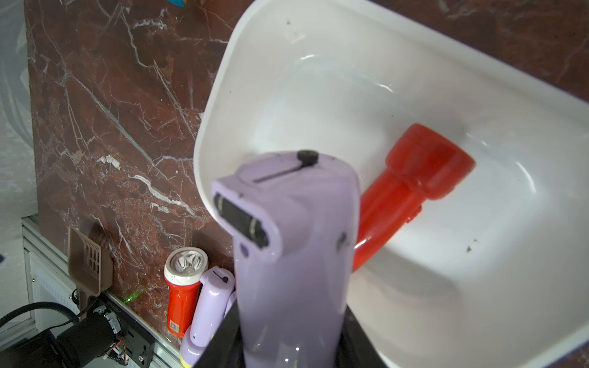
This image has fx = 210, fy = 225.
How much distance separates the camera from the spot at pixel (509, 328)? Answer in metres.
Its depth is about 0.125 m.

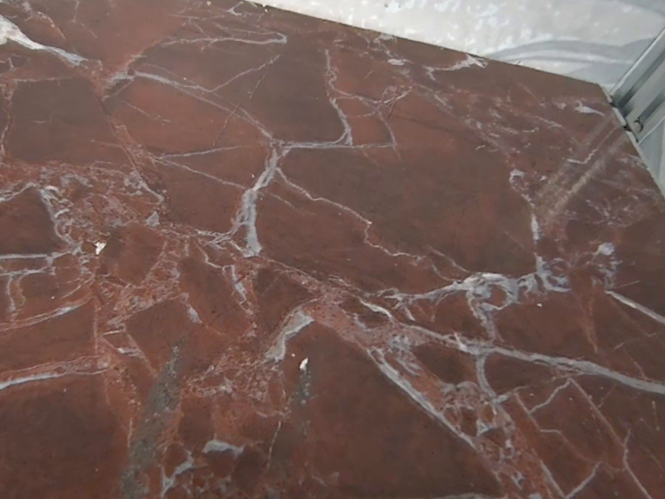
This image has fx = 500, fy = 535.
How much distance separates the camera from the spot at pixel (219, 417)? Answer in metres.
Its depth is about 0.188 m.

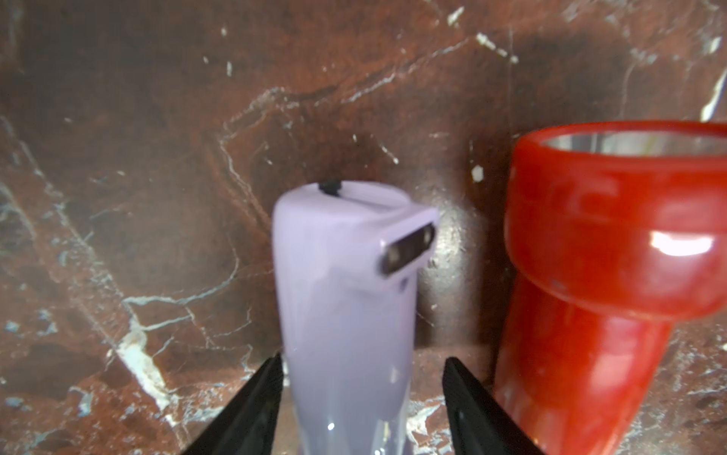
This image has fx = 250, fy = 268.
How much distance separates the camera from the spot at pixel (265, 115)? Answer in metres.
Its depth is about 0.071 m.

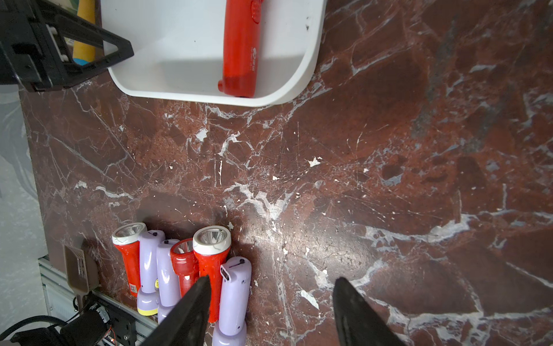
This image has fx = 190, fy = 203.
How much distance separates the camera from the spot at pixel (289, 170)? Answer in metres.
Its depth is about 0.228 m.

